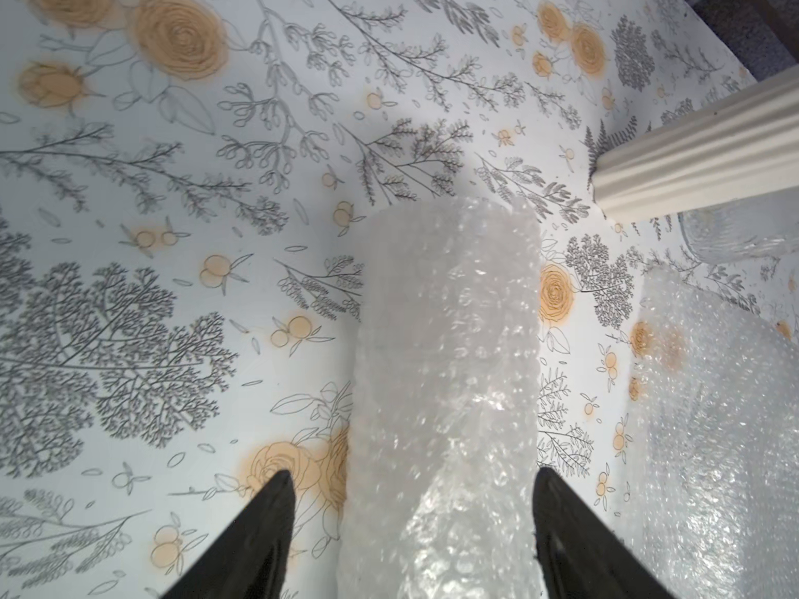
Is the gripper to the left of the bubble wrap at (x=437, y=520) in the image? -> Yep.
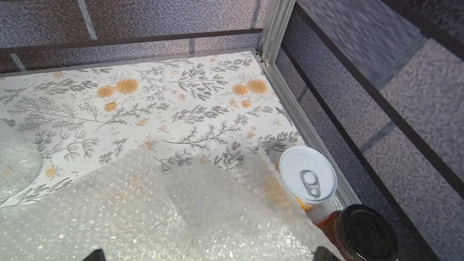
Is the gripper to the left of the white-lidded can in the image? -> Yep.
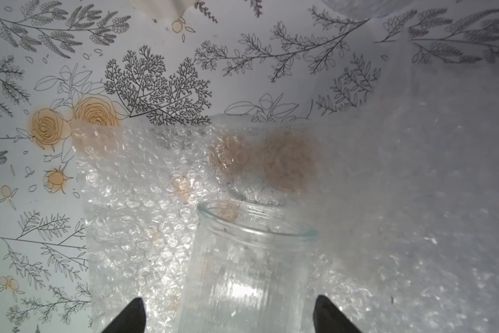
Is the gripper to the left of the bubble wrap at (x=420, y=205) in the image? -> Yep.
